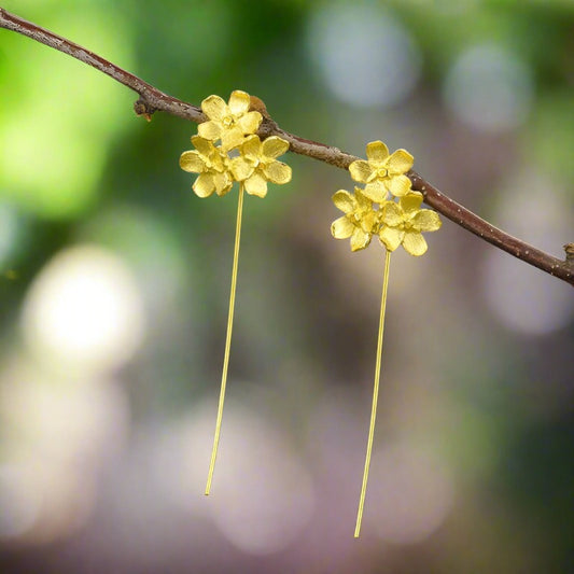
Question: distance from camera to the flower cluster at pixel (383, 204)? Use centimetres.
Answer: Approx. 16.4 cm.

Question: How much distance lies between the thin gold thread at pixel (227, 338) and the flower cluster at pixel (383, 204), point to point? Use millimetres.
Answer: Approx. 33 mm.

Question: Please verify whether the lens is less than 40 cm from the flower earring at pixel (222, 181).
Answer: Yes.

